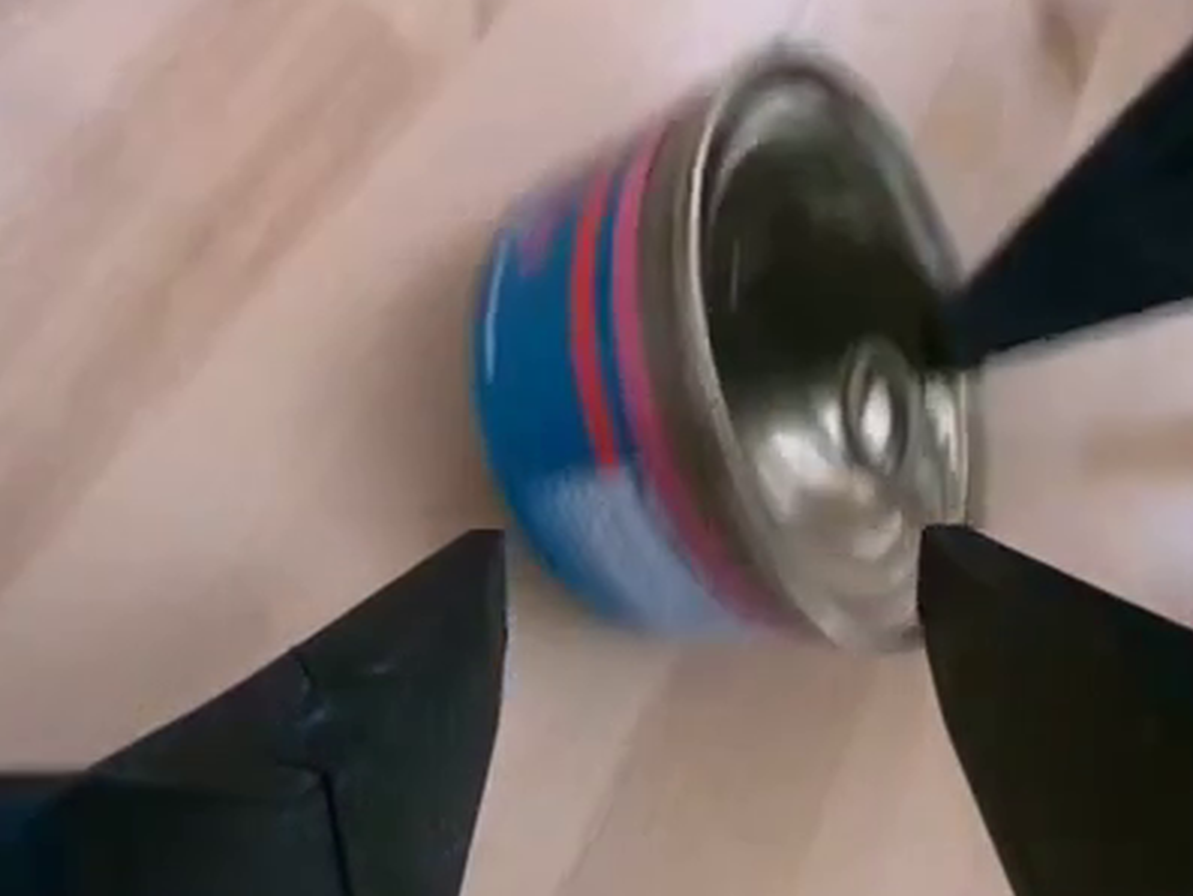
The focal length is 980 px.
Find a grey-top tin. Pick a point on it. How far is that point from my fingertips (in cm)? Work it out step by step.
Where the fingertips would meet: at (704, 587), depth ~ 10.9 cm
Grey-top tin: at (815, 407), depth ~ 15.2 cm
Ahead = object depth - fingertip depth = 15.2 - 10.9 = 4.3 cm
Right of the fingertips ~ 2.1 cm
Down from the fingertips ~ -2.1 cm
Straight-line distance = sqrt(ahead**2 + right**2 + down**2) = sqrt(4.3**2 + 2.1**2 + (-2.1)**2) = 5.2 cm
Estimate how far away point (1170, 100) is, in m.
0.148
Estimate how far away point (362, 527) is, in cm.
15.0
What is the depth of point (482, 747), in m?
0.094
